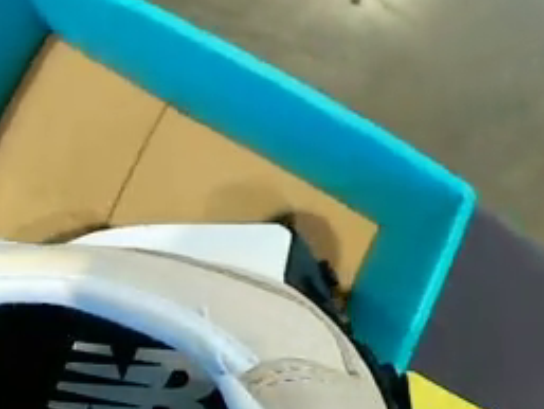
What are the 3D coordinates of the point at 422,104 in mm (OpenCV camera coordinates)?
(434, -297, 1236)

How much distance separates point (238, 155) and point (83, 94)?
151 mm

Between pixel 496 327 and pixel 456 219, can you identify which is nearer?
pixel 456 219

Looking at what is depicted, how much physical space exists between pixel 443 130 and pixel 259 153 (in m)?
1.024

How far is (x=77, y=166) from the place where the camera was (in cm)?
35.7

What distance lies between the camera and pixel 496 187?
124.6cm

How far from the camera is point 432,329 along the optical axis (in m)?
0.392

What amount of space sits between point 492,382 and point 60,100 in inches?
19.48

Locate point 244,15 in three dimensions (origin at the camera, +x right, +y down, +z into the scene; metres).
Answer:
(-0.098, -0.530, 1.192)

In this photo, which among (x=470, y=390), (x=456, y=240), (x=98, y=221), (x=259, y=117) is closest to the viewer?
(x=456, y=240)

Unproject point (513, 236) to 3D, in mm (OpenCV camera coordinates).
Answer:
(242, 32, 403)

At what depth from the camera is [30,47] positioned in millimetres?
342

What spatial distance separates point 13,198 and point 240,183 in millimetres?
207

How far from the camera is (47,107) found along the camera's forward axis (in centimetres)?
35.6

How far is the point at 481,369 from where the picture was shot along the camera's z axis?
39.1cm

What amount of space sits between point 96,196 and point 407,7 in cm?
121.7

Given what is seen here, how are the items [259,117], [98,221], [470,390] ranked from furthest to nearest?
[470,390]
[98,221]
[259,117]

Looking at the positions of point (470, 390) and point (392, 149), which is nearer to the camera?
point (392, 149)

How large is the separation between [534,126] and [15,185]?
57.13 inches

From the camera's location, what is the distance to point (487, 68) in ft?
4.168

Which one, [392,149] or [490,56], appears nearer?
[392,149]

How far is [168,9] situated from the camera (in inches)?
46.03

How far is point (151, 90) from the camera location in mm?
356
